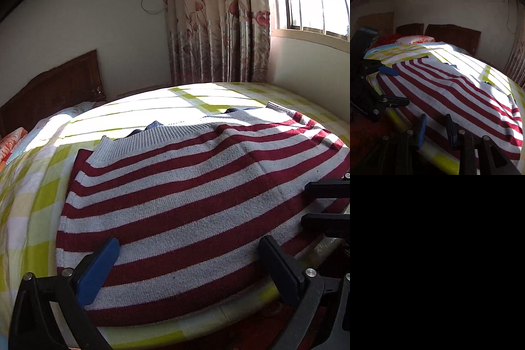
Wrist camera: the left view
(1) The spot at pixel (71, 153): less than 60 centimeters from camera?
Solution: yes
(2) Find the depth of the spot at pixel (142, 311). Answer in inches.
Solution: It's about 2.9 inches away.
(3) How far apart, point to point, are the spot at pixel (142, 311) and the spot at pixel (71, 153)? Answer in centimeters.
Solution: Best guess: 27.8 centimeters.
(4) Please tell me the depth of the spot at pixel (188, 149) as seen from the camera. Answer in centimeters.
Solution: 17.7 centimeters or so.
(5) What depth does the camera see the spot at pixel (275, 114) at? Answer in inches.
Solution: The spot at pixel (275, 114) sits about 9.7 inches away.
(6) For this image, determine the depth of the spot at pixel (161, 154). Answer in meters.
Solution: Roughly 0.176 meters from the viewpoint.
